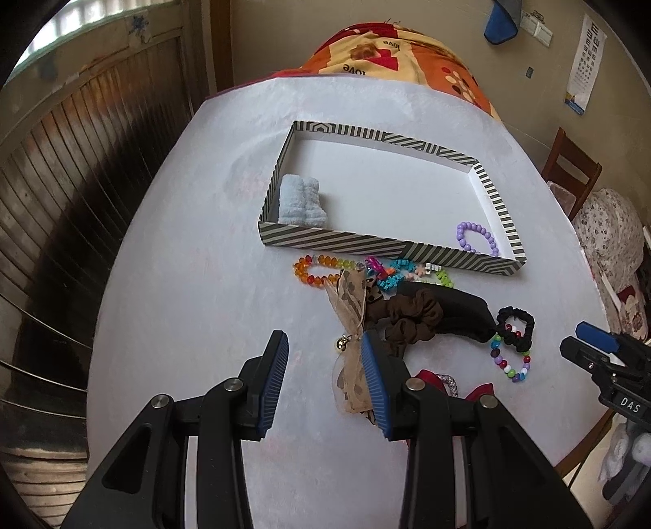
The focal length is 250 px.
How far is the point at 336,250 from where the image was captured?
256mm

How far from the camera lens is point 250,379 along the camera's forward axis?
0.081 metres

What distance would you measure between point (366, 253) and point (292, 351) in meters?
0.122

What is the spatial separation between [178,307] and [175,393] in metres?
0.083

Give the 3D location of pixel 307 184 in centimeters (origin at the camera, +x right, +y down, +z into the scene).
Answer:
(-2.0, -9.5, 26.1)

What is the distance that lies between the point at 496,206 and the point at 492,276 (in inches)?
4.94

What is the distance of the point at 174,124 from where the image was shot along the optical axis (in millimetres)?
456

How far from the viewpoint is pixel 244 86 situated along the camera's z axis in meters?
0.391

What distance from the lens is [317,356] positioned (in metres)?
0.207

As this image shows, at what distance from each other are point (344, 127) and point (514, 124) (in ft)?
2.839

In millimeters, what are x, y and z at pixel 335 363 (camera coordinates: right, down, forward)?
(8, 78, 206)

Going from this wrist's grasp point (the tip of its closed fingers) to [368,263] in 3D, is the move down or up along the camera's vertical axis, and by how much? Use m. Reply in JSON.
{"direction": "up", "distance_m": 0.044}

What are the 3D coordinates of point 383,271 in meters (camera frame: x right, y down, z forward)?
(0.055, -0.001, 0.236)

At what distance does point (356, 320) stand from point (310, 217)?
0.350 ft

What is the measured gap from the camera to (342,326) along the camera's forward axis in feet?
0.732

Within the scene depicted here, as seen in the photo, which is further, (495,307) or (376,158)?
(376,158)

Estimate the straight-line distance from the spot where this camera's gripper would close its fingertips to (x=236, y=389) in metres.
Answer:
0.064

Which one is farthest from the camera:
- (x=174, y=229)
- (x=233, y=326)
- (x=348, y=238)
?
(x=174, y=229)

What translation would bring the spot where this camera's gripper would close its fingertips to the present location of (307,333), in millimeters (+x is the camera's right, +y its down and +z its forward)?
(-16, 19, 86)

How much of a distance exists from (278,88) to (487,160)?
45.1 cm

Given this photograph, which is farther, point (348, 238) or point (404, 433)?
point (348, 238)

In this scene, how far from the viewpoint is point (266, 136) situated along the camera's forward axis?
1.180 ft

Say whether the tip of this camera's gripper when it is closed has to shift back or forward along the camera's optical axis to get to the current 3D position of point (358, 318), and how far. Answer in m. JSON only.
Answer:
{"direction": "forward", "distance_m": 0.065}

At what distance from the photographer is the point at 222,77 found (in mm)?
552

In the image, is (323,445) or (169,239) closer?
(323,445)

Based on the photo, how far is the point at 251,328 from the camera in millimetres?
213

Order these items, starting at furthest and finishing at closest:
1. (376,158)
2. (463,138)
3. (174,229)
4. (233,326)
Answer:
1. (463,138)
2. (376,158)
3. (174,229)
4. (233,326)
